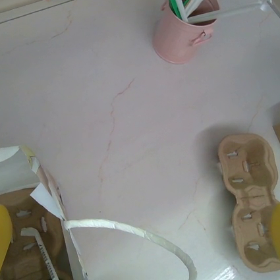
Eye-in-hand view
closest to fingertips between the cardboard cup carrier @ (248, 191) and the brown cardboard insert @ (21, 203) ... the brown cardboard insert
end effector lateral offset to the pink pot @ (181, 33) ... right by 74 millimetres
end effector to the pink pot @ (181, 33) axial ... 395 millimetres
